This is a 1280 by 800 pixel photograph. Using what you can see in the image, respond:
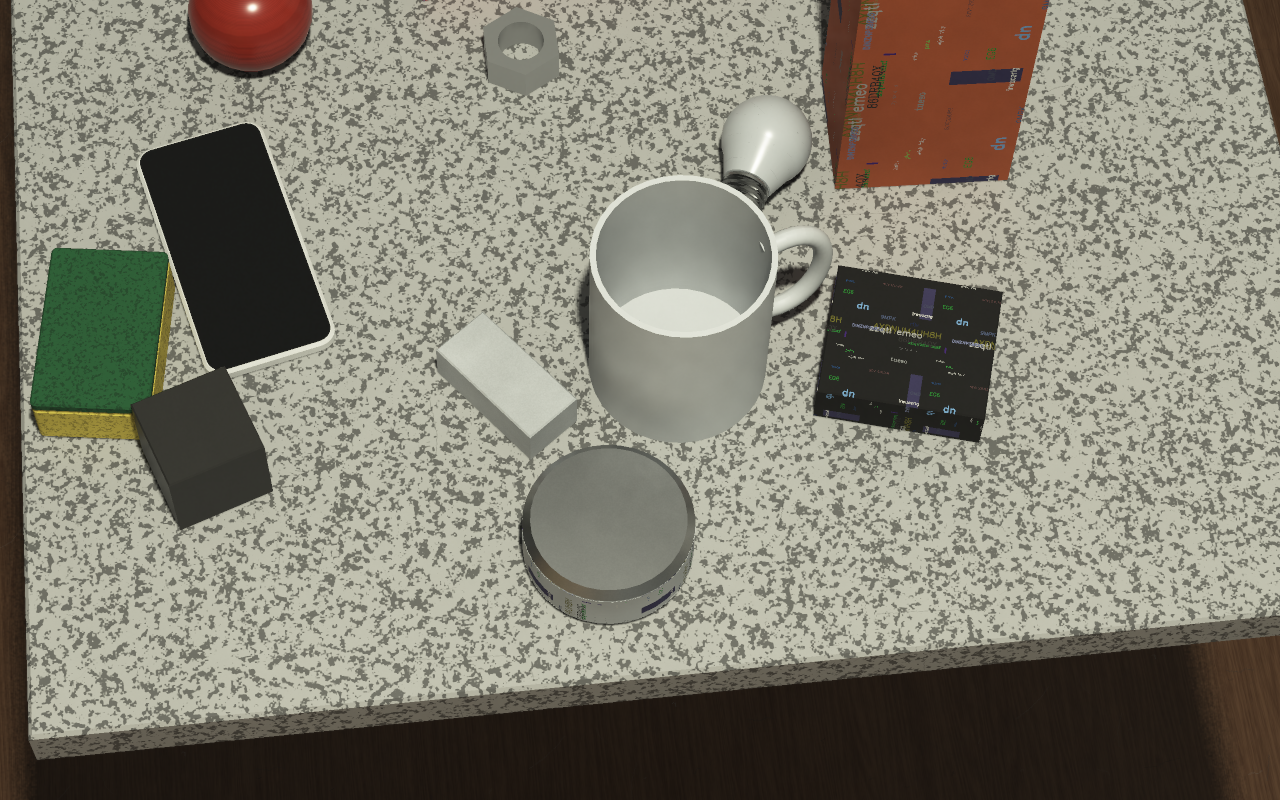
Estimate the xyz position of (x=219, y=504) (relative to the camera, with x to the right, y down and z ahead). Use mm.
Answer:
(-209, 52, 1523)

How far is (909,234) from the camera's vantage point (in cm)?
161.6

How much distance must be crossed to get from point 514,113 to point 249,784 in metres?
0.899

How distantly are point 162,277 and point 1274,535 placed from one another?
57.6cm

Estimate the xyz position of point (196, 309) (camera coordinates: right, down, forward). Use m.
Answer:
(-0.228, -0.047, 1.577)

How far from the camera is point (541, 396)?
5.046 ft

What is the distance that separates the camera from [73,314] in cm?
154.4

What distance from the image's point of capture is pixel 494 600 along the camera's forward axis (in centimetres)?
151.2

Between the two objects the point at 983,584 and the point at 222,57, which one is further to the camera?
the point at 222,57

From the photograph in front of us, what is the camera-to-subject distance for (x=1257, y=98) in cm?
166.1

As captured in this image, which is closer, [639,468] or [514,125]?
[639,468]

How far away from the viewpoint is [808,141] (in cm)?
160.3

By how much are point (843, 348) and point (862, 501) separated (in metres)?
0.078

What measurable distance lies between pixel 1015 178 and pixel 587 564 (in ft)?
1.100

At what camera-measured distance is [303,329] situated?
5.160 feet

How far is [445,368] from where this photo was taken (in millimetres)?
1558

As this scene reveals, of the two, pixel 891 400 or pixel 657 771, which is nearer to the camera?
pixel 891 400
